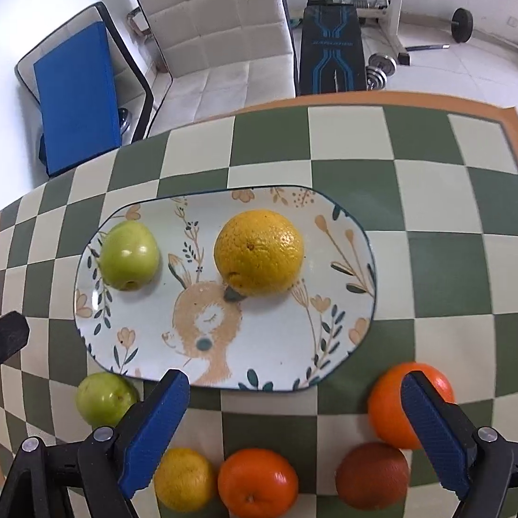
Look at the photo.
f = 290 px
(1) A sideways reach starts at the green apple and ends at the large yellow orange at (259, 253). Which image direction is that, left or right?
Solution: Right.
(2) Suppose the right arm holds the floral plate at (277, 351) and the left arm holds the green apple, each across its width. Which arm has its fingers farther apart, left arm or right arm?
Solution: Right arm.
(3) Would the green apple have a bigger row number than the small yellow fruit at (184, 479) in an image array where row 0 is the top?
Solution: No.
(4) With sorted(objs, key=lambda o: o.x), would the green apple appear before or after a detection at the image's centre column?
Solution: Before.
